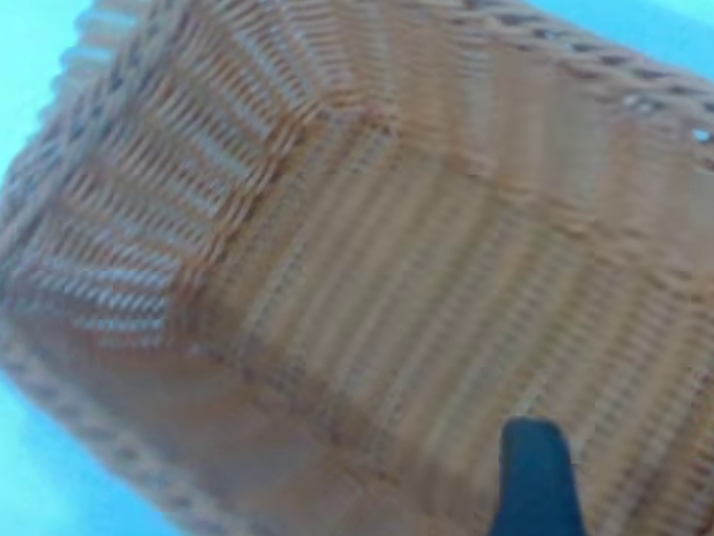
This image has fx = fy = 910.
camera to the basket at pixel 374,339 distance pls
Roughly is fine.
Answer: Along the camera's viewing axis, the basket at pixel 374,339 is 37 centimeters out.
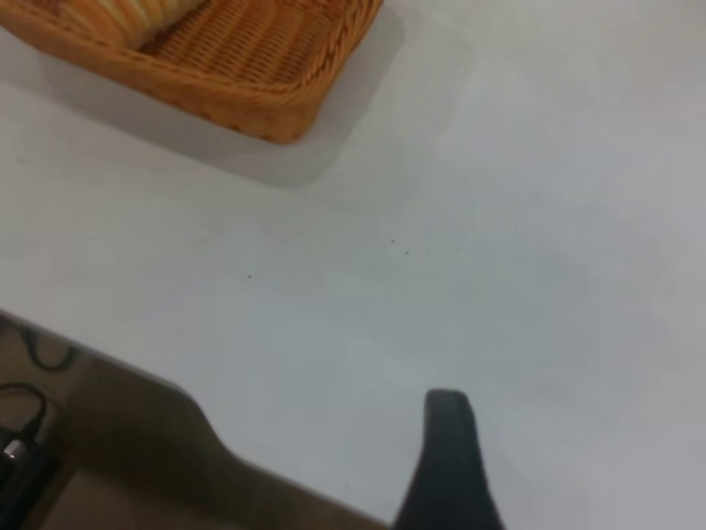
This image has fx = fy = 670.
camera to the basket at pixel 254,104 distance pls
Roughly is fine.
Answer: Along the camera's viewing axis, the basket at pixel 254,104 is 41 centimeters out.
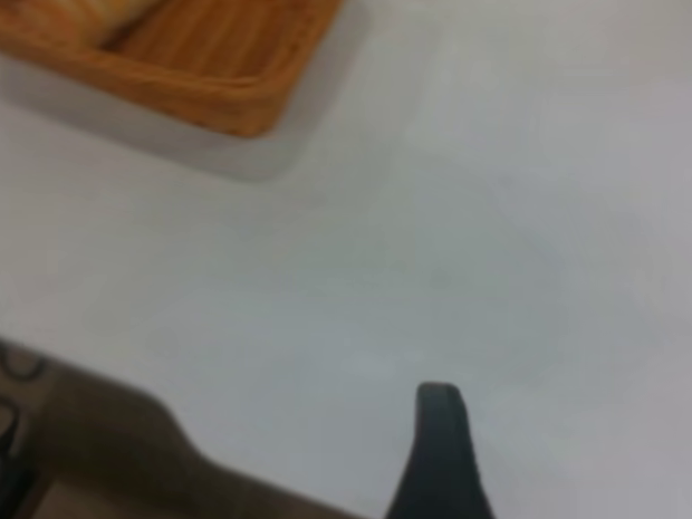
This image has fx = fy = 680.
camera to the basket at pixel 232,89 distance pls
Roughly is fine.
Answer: Along the camera's viewing axis, the basket at pixel 232,89 is 40 centimeters out.
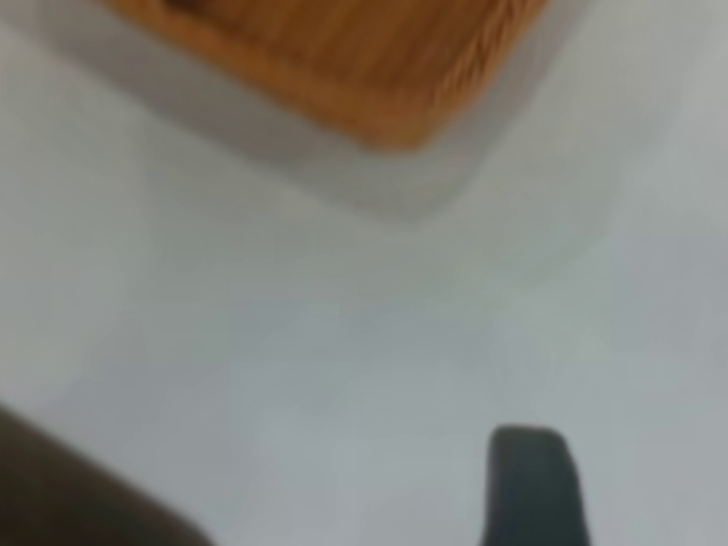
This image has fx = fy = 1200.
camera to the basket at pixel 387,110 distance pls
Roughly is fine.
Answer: Along the camera's viewing axis, the basket at pixel 387,110 is 47 centimeters out.
